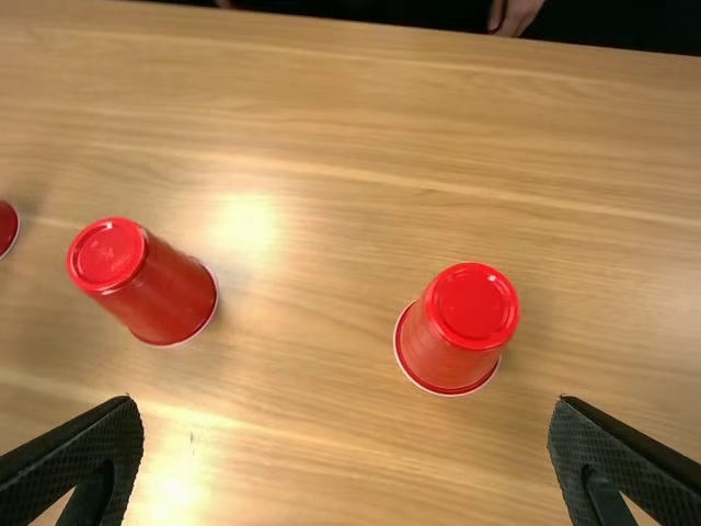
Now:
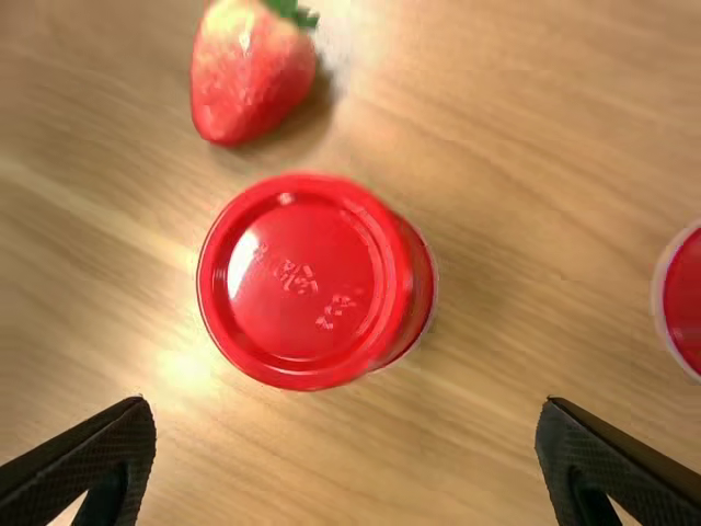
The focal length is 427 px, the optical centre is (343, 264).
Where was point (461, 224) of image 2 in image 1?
[283, 340]
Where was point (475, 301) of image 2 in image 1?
[300, 381]
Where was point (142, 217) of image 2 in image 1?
[96, 384]
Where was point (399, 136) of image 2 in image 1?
[241, 301]
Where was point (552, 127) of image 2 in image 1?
[320, 278]
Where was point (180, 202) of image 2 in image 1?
[119, 369]
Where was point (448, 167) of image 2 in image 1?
[270, 311]
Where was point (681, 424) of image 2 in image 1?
[427, 419]
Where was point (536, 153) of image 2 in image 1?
[315, 293]
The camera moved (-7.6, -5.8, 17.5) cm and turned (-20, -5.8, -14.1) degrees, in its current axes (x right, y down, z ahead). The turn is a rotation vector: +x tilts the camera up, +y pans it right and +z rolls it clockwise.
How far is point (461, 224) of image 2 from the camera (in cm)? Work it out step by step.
Match in image 1: (283, 340)
Lens distortion: small
Without the rotation = (283, 340) rotated by (20, 5.8, 14.1) degrees = (328, 179)
Disparity in x = 328 - 461 = -133 px
Pixels from centre = 328 - 343 = -15 px
Depth = (focal length * move right - pixels from centre * move ahead) / disparity = (427 * (-7.6) - (-15) * 17.5) / (-133) = (-3245.2 - (-262.5)) / (-133) = -2982.7 / (-133) = 22.4 cm
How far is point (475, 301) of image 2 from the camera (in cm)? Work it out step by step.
Match in image 1: (300, 381)
Lens distortion: small
Without the rotation = (300, 381) rotated by (20, 5.8, 14.1) degrees = (336, 222)
Disparity in x = 336 - 475 = -139 px
Pixels from centre = 336 - 343 = -7 px
Depth = (focal length * move right - pixels from centre * move ahead) / disparity = (427 * (-7.6) - (-7) * 17.5) / (-139) = (-3245.2 - (-122.5)) / (-139) = -3122.7 / (-139) = 22.5 cm
